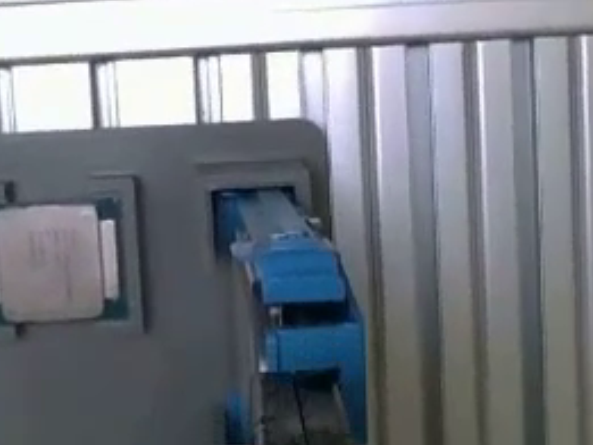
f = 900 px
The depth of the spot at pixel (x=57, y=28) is 329 millimeters.
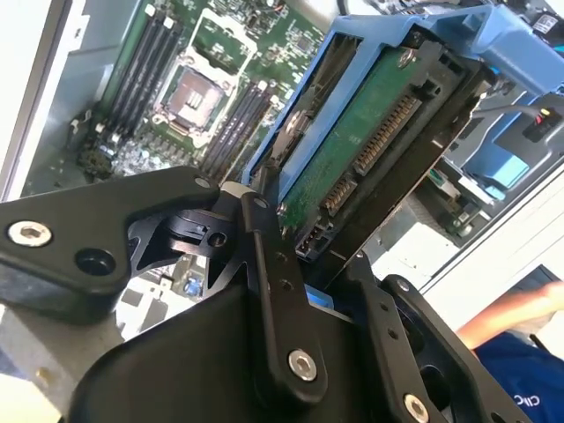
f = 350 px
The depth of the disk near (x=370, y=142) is 104 millimeters.
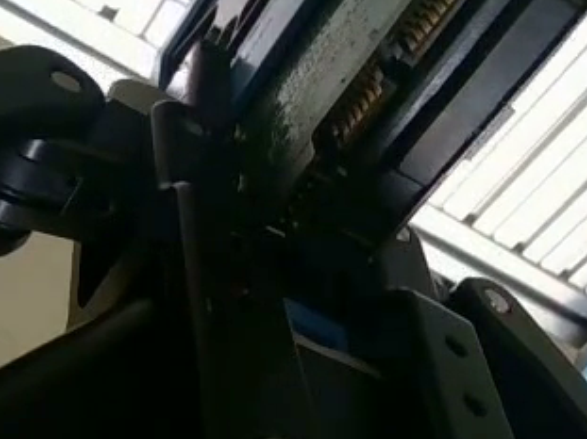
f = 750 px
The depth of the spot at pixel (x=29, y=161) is 101 millimeters.
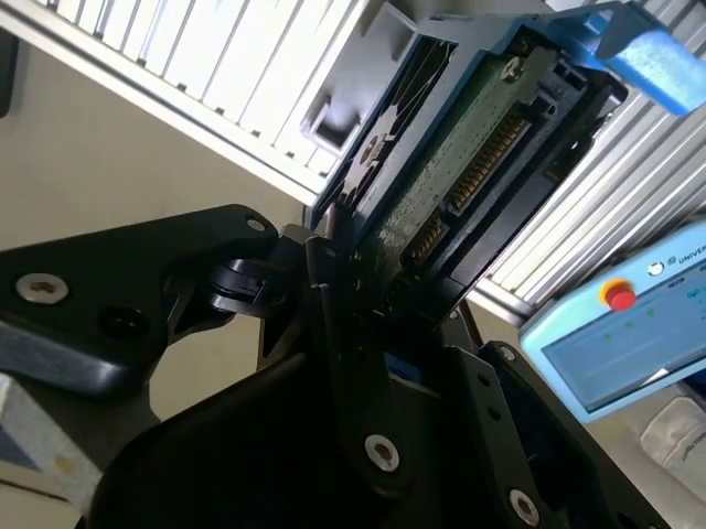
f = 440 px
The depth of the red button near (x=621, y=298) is 483 millimeters.
